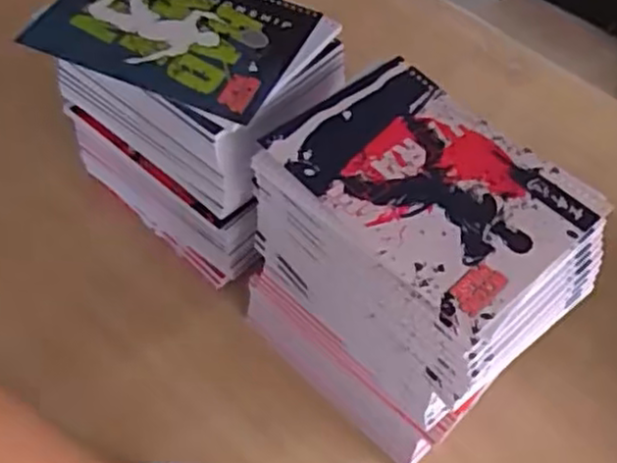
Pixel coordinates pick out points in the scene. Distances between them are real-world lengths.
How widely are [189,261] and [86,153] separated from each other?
0.154m

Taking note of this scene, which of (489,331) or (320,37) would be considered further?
(320,37)

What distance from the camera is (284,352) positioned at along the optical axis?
2.135ft

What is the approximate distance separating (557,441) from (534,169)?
0.273m

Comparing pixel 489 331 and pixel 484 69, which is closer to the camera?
pixel 489 331

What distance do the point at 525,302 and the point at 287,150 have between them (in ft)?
0.610

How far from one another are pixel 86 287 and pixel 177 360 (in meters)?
0.120

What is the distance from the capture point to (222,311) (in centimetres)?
68.8

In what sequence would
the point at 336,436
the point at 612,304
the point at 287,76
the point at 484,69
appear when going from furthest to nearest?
1. the point at 484,69
2. the point at 612,304
3. the point at 336,436
4. the point at 287,76

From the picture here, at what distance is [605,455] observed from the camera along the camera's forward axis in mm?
633

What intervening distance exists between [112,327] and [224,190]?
0.206 m

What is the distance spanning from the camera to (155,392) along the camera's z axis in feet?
2.142

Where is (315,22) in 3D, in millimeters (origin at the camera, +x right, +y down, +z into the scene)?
(5, -172, 586)

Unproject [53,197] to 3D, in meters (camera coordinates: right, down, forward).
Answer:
(-0.284, -0.038, 0.789)

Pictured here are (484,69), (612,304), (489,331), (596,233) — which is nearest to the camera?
(489,331)

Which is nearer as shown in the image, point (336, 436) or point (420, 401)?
point (420, 401)

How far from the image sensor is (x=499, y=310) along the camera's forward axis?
43.3 cm

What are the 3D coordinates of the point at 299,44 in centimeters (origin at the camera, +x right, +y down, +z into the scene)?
(-0.7, -14.9, 56.8)

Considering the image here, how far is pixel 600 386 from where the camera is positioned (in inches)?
26.34

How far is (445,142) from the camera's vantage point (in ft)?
1.697

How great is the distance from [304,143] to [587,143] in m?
0.550

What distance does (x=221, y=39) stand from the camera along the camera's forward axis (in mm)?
567

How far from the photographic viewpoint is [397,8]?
1.029m
